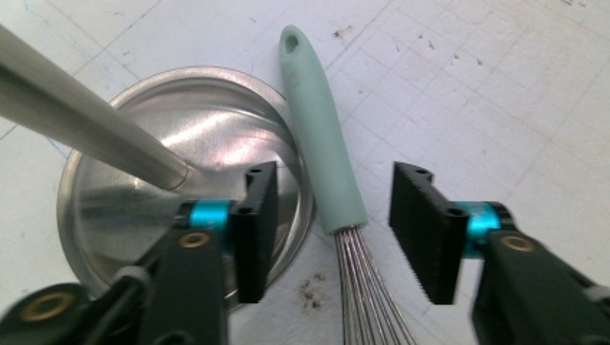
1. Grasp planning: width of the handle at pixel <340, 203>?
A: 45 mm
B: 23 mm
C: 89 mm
B
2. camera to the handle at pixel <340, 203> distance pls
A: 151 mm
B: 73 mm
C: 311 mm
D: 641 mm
A
